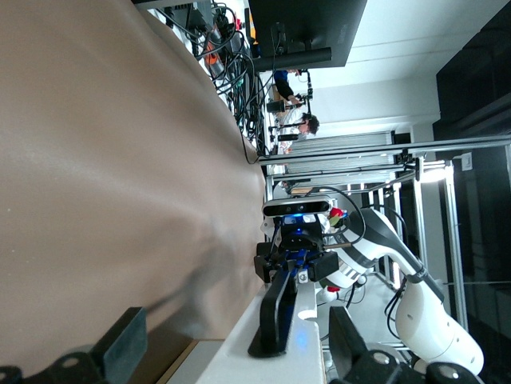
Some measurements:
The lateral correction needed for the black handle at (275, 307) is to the right.
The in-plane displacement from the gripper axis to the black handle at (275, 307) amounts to 24 millimeters to the right and 28 millimeters down.
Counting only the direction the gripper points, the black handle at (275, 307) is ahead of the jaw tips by 66 millimeters.
